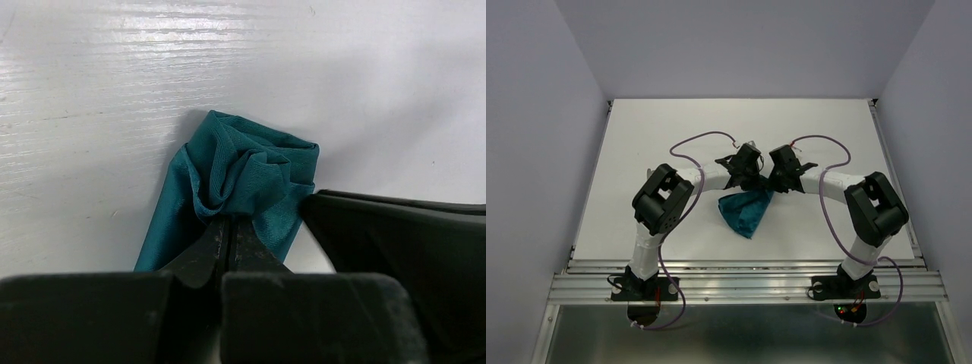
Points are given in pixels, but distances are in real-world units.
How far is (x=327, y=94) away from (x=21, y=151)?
0.144 m

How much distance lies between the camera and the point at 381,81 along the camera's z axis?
18.3cm

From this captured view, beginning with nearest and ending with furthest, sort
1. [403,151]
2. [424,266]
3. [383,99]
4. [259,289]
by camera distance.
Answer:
[259,289] → [424,266] → [383,99] → [403,151]

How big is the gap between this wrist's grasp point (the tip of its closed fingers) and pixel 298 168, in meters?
0.043

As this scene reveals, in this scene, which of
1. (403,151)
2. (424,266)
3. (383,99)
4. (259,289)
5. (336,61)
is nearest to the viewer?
(259,289)

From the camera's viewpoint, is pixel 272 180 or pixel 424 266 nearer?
pixel 424 266

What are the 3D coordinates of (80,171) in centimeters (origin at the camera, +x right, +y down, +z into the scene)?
(-6.5, -0.6, 11.7)

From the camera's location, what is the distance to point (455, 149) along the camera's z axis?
25.9cm

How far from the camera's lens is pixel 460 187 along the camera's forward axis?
11.48 inches

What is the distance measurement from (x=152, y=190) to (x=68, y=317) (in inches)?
4.23

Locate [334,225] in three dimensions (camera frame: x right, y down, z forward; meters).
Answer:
(0.040, 0.018, 0.134)

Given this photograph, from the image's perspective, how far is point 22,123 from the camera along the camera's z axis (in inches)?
4.01

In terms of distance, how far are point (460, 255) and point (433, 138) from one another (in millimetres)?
168

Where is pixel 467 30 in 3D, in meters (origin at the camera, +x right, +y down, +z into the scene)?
(0.157, -0.110, 0.207)

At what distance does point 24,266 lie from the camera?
0.119m

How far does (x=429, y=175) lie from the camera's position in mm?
253

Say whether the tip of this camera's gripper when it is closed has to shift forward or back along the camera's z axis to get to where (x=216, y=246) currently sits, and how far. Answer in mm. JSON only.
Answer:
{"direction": "back", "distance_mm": 52}

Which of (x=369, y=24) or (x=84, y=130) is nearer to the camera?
(x=84, y=130)

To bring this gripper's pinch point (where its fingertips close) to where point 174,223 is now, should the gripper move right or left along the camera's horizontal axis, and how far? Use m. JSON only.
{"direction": "left", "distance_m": 0.025}

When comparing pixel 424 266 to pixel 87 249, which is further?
pixel 87 249

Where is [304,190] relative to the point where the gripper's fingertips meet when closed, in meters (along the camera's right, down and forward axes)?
(0.038, -0.014, 0.008)

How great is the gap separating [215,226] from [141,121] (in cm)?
5.3

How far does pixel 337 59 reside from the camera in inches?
6.30

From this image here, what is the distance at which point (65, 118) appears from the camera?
0.354 feet

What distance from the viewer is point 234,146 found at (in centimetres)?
12.7

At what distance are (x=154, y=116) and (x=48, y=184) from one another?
48 millimetres

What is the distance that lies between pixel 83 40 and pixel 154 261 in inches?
3.64
